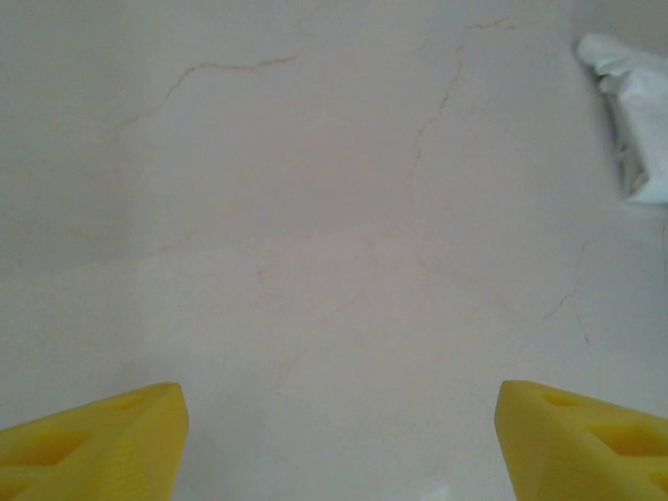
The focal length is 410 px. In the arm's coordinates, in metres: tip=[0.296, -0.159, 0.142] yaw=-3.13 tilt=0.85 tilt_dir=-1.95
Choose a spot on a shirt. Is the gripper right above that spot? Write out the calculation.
Shirt: at (635, 115)
Going straight down, the gripper lands at: (240, 395)
Gap right in the image ≈ 0.343 m
Gap up in the image ≈ 0.240 m
Image right, in the arm's axes = (cos(yaw), sin(yaw)) = (cos(-3.13), sin(-3.13)) = (-1.000, -0.012)
Image up, in the arm's axes = (-sin(yaw), cos(yaw)) = (0.012, -1.000)
Move = gap right · image right + gap up · image up = 0.343 · (-1.000, -0.012) + 0.240 · (0.012, -1.000) = (-0.340, -0.244) m
Goal = tip + move = (0.296, -0.159) + (-0.340, -0.244) = (-0.044, -0.403) m
Length of the move = √((-0.340)² + (-0.244)²) = 0.418 m
Lined up (within 0.02 m)? 0.418 ≥ 0.02, so no
